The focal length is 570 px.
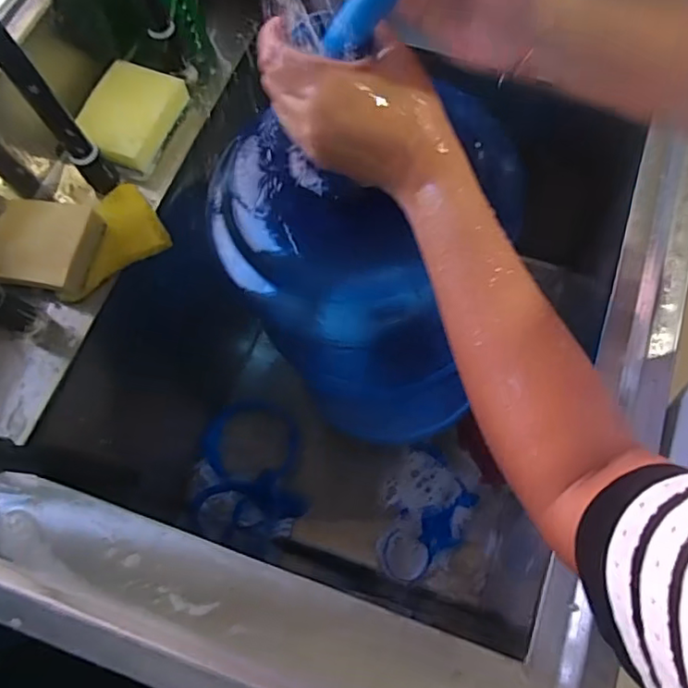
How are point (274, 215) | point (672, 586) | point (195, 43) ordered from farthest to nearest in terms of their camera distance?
point (195, 43), point (274, 215), point (672, 586)

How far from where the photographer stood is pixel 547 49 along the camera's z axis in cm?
31.1

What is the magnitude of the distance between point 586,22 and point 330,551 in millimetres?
660

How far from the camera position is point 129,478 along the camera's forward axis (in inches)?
25.22

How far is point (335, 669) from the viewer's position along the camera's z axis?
0.440 meters

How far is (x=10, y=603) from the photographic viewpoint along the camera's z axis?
453 mm

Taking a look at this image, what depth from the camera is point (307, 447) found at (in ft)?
2.708

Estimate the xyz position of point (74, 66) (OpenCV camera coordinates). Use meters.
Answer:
(-0.268, -0.280, 0.597)

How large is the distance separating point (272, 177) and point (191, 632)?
1.110ft

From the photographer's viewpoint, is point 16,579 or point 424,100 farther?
point 16,579

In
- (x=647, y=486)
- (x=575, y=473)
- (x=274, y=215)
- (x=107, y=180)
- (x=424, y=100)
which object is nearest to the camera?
(x=647, y=486)

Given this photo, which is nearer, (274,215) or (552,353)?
(552,353)

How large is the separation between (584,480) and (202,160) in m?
0.503

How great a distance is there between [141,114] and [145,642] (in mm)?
457

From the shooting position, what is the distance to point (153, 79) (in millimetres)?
580

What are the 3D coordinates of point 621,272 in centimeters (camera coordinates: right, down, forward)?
(24.9, -6.4, 48.6)

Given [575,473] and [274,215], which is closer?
[575,473]

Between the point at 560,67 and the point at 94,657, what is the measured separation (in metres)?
0.505

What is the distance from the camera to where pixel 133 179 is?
58.6cm

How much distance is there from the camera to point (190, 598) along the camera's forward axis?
441 millimetres

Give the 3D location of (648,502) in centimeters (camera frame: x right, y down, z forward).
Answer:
(13.5, 7.0, 24.1)

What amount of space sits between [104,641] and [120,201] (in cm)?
37.0

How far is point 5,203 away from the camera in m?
0.550
